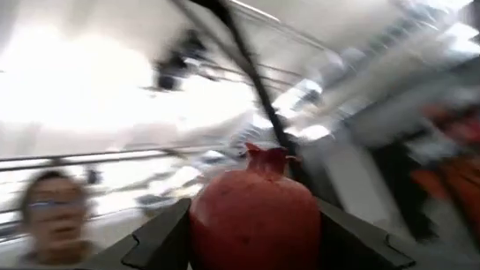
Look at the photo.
<question>Am I, at my fingertips, closer than 5 centimetres to the pomegranate at x=254, y=213? Write 1 for yes and 0 for no.</question>
<answer>1</answer>
